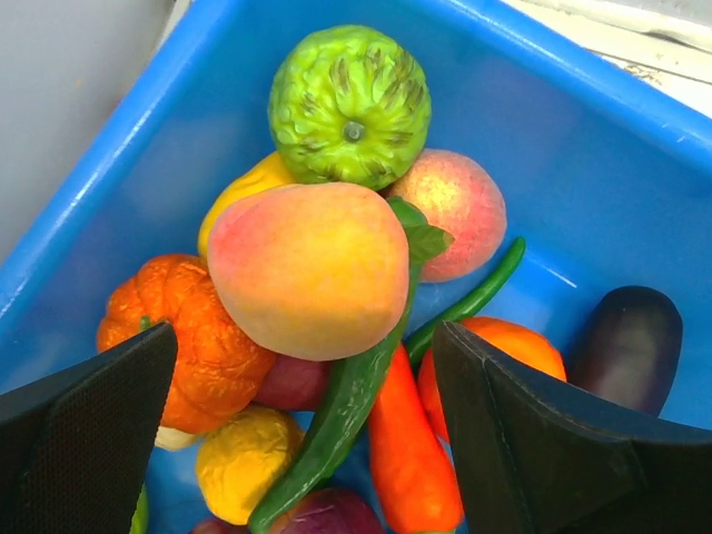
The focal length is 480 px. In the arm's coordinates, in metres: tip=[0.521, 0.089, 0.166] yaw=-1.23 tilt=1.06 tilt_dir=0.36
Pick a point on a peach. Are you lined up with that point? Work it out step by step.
Peach: pixel (307, 267)
Spot straight below the gripper: (307, 335)
Gap right in the image ≈ 0.000 m
Gap up in the image ≈ 0.022 m
Image right, in the arm's axes = (cos(yaw), sin(yaw)) = (cos(-1.23), sin(-1.23)) = (0.334, -0.942)
Image up, in the arm's axes = (-sin(yaw), cos(yaw)) = (0.942, 0.334)
Move = gap right × image right + gap up × image up = 0.000 × (0.334, -0.942) + 0.022 × (0.942, 0.334) = (0.021, 0.007) m
Target = tip + move = (0.521, 0.089) + (0.021, 0.007) = (0.542, 0.096) m
Distance to move = √(0.021² + 0.007²) = 0.022 m
Lined up (within 0.02 m)? 0.022 ≥ 0.02, so no
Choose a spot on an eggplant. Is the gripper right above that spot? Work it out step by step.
Eggplant: pixel (630, 345)
Spot straight below the gripper: (307, 335)
Gap right in the image ≈ 0.159 m
Gap up in the image ≈ -0.001 m
Image right, in the arm's axes = (cos(yaw), sin(yaw)) = (cos(-1.23), sin(-1.23)) = (0.334, -0.942)
Image up, in the arm's axes = (-sin(yaw), cos(yaw)) = (0.942, 0.334)
Move = gap right × image right + gap up × image up = 0.159 × (0.334, -0.942) + (-0.001) × (0.942, 0.334) = (0.052, -0.150) m
Target = tip + move = (0.521, 0.089) + (0.052, -0.150) = (0.573, -0.061) m
Distance to move = √(0.052² + (-0.150)²) = 0.159 m
Lined up (within 0.02 m)? 0.159 ≥ 0.02, so no
